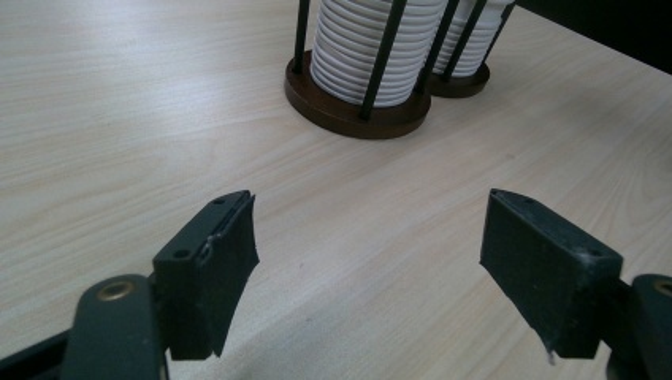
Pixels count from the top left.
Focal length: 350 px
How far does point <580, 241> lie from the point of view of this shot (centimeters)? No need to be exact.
About 7 cm.
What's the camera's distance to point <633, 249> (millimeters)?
About 201 mm.
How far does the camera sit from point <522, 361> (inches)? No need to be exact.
About 6 in.
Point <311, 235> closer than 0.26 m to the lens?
Yes.
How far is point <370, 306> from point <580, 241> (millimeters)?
About 93 mm.
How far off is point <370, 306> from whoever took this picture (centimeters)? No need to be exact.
About 15 cm.
